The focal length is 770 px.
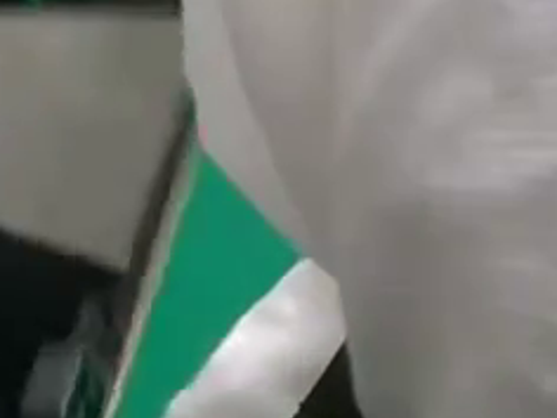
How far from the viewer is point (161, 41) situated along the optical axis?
2.482ft

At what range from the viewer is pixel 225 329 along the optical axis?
1.663 ft

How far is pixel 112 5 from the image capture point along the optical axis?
2.569 ft

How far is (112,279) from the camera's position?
54.8 cm

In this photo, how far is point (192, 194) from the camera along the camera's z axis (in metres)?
0.596

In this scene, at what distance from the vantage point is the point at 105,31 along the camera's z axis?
0.779 meters

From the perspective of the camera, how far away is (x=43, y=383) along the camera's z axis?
1.430 ft

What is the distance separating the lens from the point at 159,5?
0.765 meters

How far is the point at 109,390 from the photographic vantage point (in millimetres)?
484
